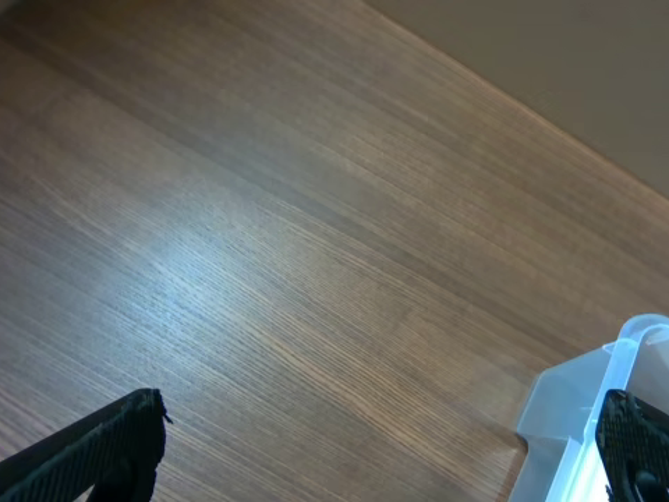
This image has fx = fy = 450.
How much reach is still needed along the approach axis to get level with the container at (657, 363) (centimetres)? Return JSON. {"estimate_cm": 17.1}
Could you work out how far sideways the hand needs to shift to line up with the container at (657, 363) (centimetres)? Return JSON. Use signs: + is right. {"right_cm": 18.5}
